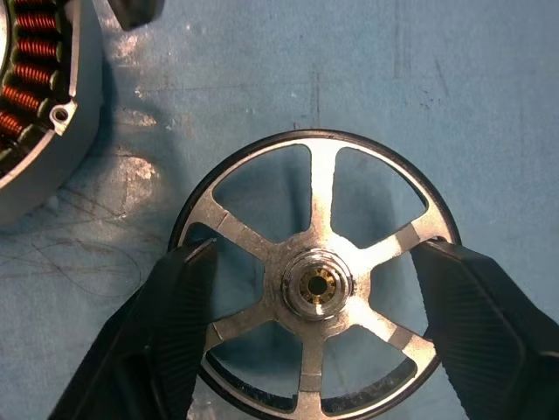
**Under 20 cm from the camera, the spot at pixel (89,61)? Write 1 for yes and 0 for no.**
1

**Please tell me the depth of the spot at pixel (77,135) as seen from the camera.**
9.1 cm

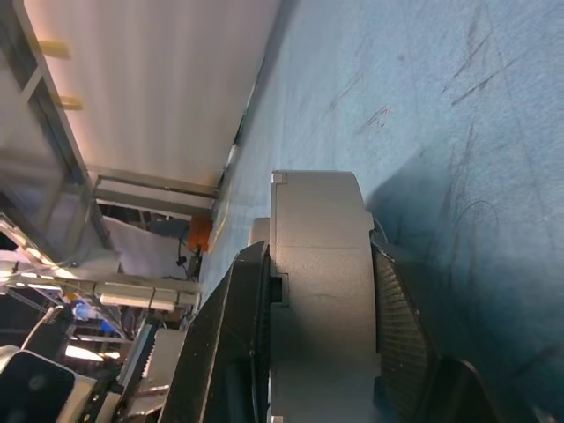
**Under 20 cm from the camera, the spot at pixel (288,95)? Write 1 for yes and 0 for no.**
0

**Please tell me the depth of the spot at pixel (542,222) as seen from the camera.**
8.1 cm

